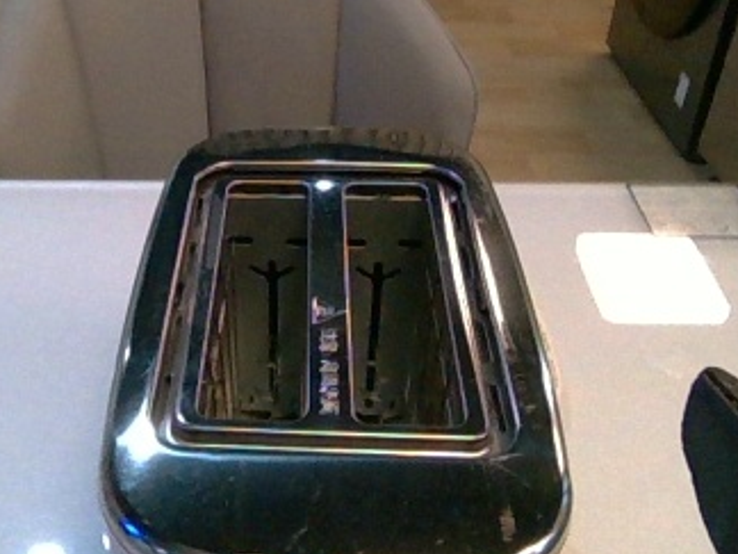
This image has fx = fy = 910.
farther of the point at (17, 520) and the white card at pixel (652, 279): The white card at pixel (652, 279).
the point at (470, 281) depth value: 14.8 inches.
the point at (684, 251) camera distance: 28.1 inches.
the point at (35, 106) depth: 31.4 inches.
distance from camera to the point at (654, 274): 27.2 inches.
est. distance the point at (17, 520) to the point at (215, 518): 10.1 inches.
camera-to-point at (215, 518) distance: 10.8 inches.
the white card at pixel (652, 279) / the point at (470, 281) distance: 13.8 inches.
